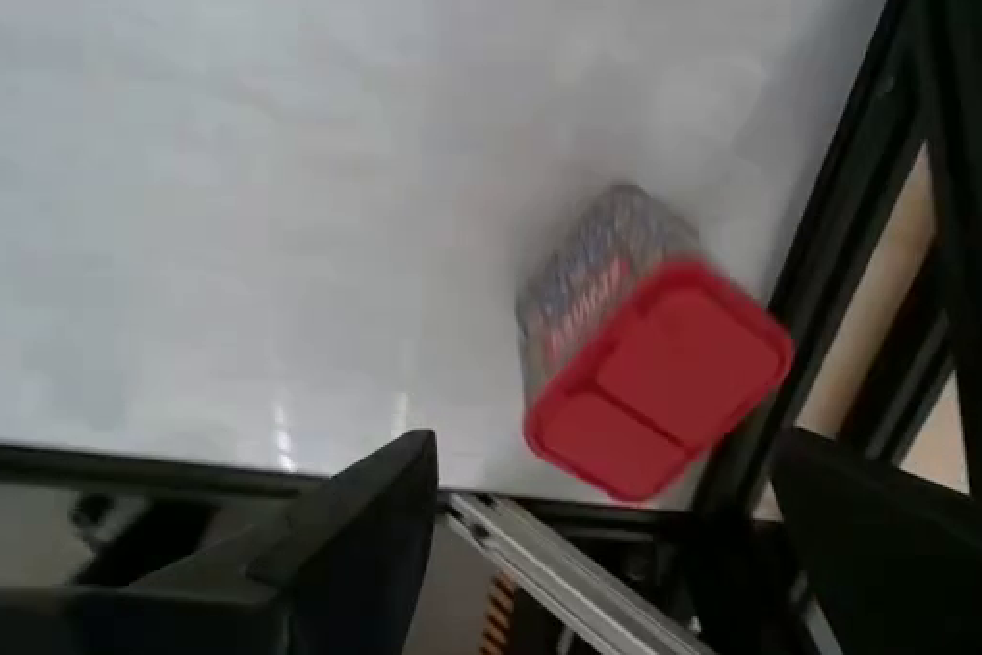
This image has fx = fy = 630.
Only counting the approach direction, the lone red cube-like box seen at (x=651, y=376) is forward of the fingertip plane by 4.5cm.
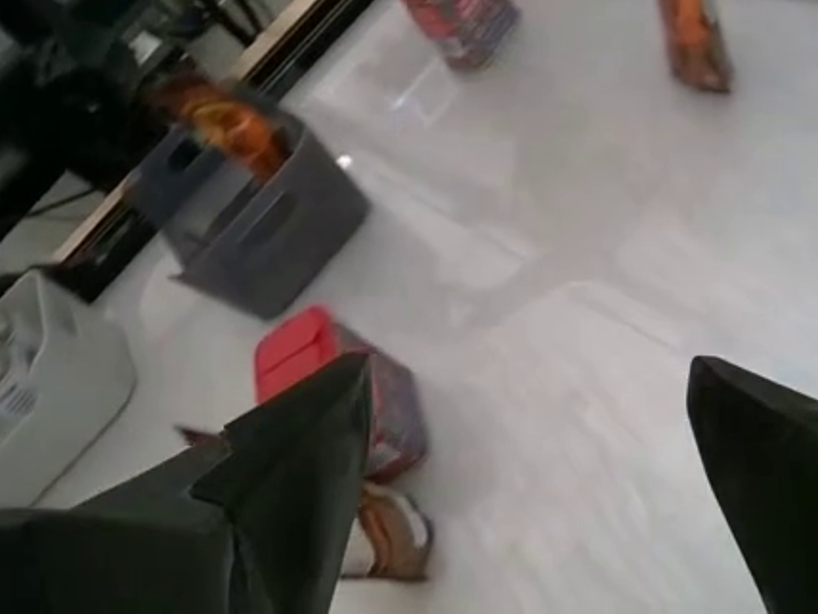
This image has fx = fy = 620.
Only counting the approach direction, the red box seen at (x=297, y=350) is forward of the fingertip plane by 17.2cm.
